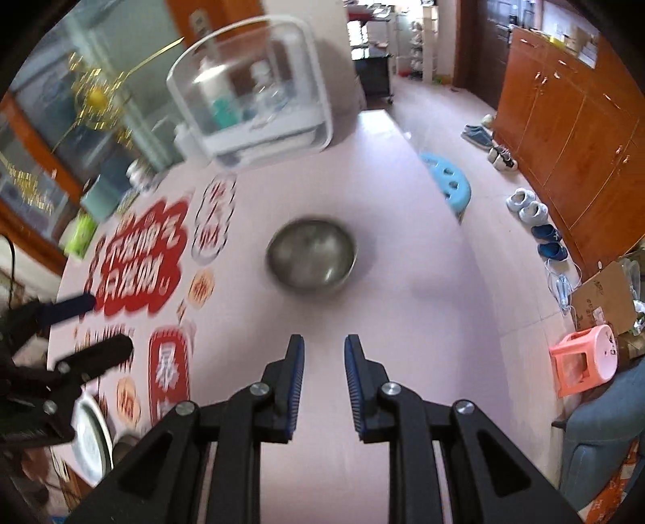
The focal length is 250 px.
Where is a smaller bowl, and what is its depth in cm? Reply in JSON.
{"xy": [312, 253], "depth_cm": 31.4}
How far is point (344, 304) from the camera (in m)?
0.315
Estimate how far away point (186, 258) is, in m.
0.396
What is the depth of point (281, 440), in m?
0.066
